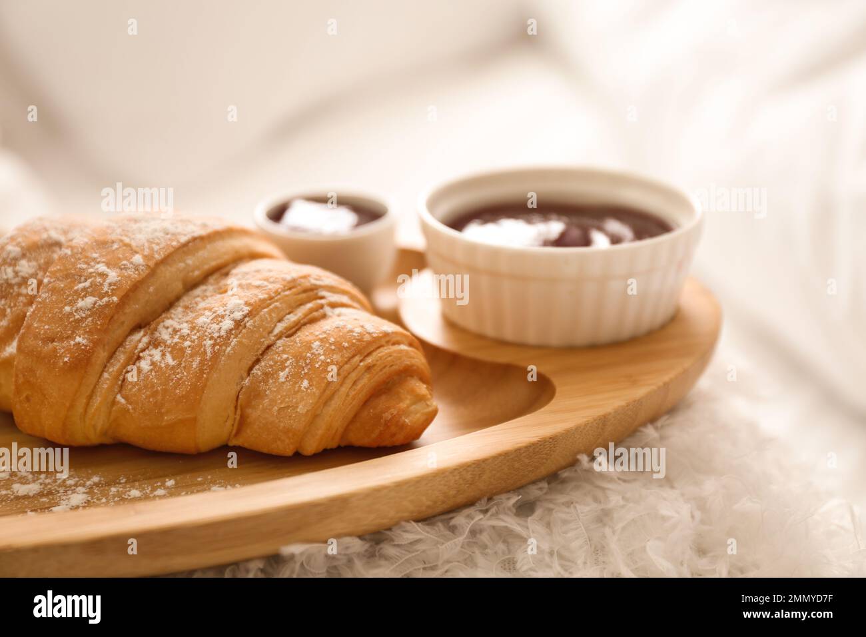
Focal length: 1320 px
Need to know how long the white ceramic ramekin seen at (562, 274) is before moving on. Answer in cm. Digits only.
8.6
